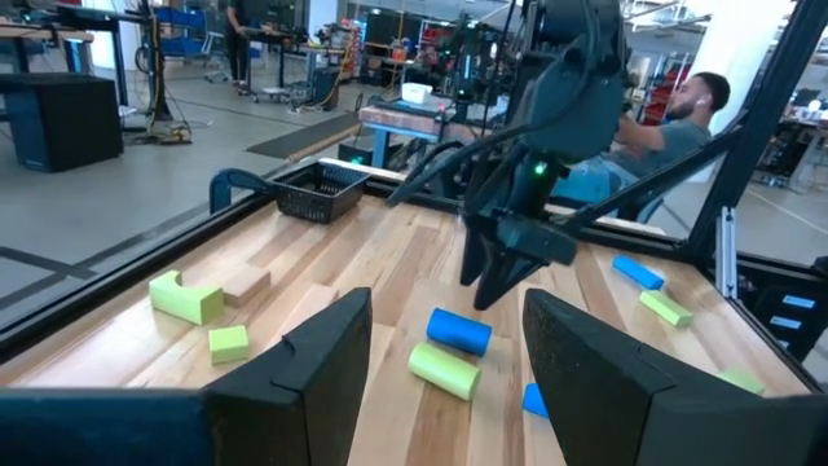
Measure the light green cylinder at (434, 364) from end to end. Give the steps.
Real span ~ 6.3 cm
Opposite edges: (411, 353), (475, 385)
Span in pixels = sqrt((475 - 411)**2 + (385 - 353)**2) = 72 px
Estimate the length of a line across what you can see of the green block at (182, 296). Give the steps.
Real span ~ 7.2 cm
Opposite edges: (149, 284), (222, 311)
Span in pixels = sqrt((222 - 149)**2 + (311 - 284)**2) = 78 px
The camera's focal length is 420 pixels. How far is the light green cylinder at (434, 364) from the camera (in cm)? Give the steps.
Depth = focal length * real span / span in pixels = 420 * 6.3 / 72 = 36.8 cm
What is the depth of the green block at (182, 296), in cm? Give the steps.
Depth = focal length * real span / span in pixels = 420 * 7.2 / 78 = 38.8 cm
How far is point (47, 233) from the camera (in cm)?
215.2
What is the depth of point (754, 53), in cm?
335.3
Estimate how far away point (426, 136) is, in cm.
184.2
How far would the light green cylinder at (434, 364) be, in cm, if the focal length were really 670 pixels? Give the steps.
Depth = focal length * real span / span in pixels = 670 * 6.3 / 72 = 58.6 cm
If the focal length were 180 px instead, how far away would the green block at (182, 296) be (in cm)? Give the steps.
Depth = focal length * real span / span in pixels = 180 * 7.2 / 78 = 16.6 cm
